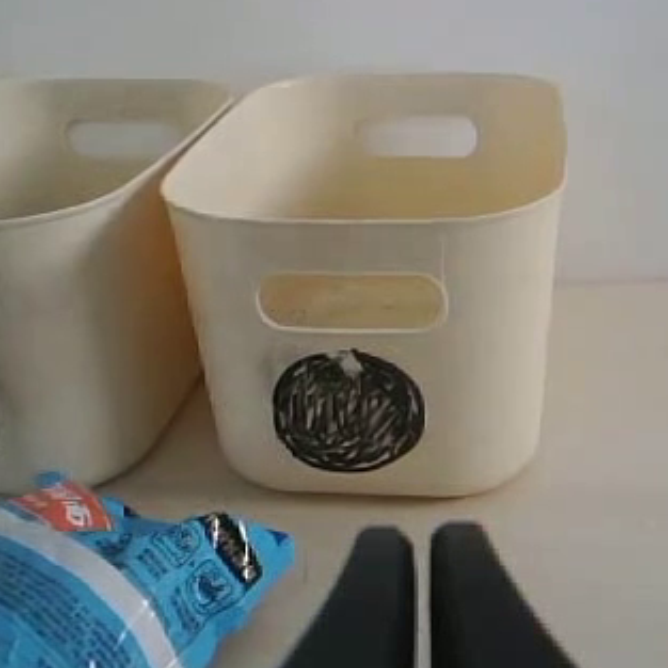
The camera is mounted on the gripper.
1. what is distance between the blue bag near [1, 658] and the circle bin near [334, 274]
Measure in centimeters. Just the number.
18.3
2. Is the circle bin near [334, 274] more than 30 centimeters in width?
No.
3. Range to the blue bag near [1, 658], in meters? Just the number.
0.331
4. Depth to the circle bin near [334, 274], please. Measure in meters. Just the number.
0.427
